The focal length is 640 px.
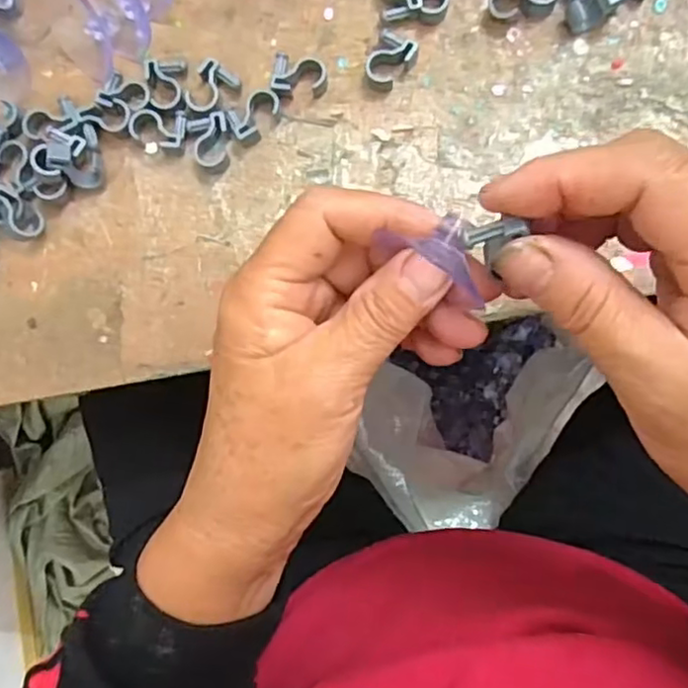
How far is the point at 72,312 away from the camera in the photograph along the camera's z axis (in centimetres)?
30.0

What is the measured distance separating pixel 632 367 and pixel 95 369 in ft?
0.756

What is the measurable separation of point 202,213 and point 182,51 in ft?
0.254

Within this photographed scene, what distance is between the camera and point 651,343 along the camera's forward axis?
0.554ft

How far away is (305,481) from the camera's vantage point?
0.667 feet

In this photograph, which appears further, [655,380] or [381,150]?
[381,150]

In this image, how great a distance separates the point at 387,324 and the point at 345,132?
0.136 meters

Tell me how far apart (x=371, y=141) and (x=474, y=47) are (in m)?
0.064

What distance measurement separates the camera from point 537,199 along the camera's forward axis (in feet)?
0.556

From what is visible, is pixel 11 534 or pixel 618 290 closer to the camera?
pixel 618 290

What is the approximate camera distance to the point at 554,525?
1.470 feet

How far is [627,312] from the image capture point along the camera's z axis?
17.3 centimetres

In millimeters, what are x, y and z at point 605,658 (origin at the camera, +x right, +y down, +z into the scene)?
(113, 136, 277)

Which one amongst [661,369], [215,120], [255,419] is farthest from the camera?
[215,120]

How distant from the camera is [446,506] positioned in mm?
524

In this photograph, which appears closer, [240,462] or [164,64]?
[240,462]

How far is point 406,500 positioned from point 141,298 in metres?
0.252

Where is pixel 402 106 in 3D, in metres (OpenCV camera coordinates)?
(0.027, -0.109, 0.296)

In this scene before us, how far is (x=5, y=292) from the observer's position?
0.305m

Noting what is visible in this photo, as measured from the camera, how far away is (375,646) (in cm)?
30.0

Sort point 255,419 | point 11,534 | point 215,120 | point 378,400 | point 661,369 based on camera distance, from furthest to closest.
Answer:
point 11,534, point 378,400, point 215,120, point 255,419, point 661,369

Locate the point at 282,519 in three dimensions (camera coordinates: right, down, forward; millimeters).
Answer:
(-20, 57, 209)

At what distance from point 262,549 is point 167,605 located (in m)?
0.041
